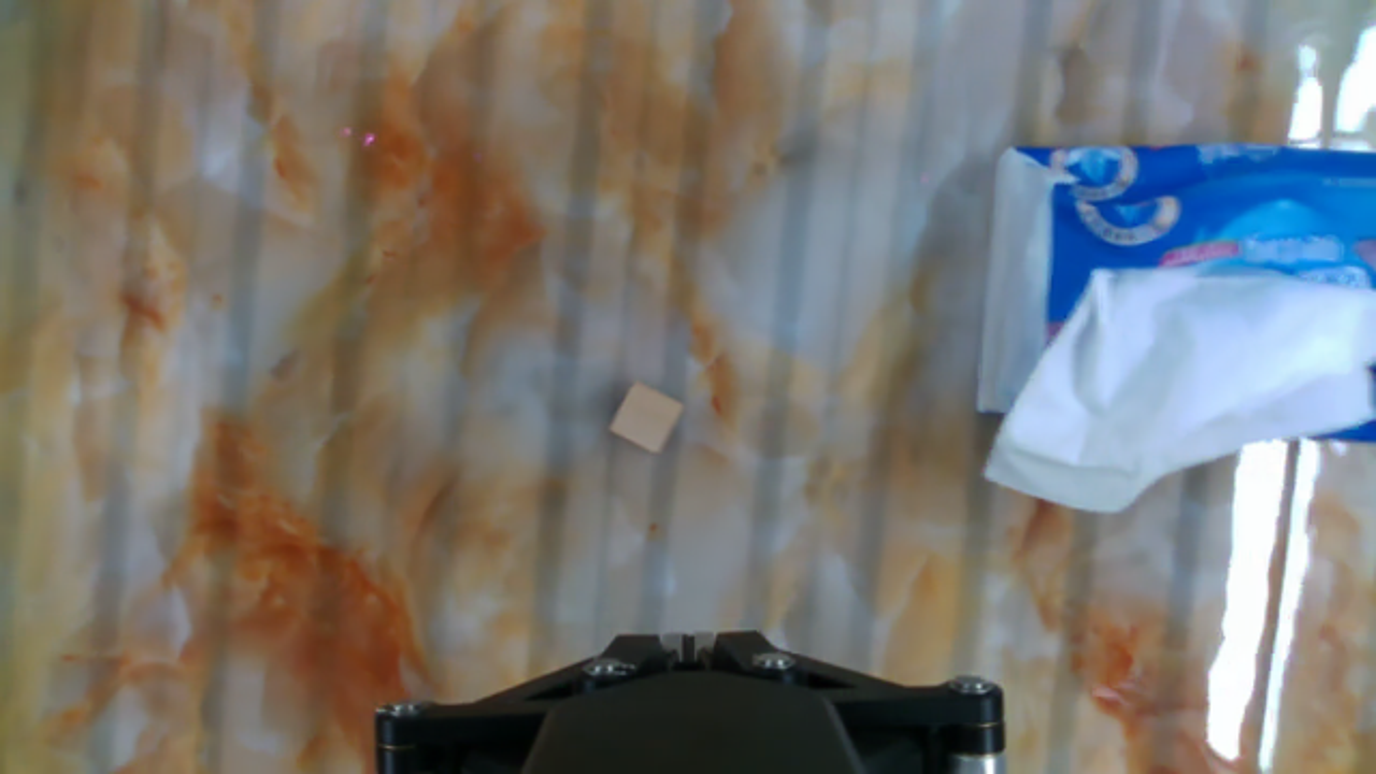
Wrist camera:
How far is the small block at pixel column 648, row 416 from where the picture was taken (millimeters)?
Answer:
about 344mm
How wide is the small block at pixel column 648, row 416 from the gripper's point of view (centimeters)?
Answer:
about 2.0cm
